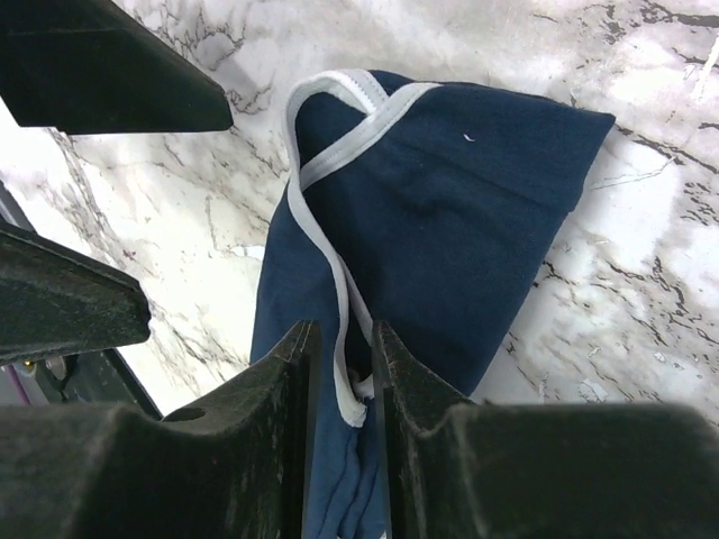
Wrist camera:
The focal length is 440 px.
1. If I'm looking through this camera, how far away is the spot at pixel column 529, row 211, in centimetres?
11.3 centimetres
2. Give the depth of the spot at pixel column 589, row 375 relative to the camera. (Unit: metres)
0.130 metres
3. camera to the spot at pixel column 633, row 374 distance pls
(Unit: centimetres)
12.3 centimetres
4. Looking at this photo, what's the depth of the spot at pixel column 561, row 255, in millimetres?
127 millimetres
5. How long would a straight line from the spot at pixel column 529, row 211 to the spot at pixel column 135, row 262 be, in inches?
9.2 inches
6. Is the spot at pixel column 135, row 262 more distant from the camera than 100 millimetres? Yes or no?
yes
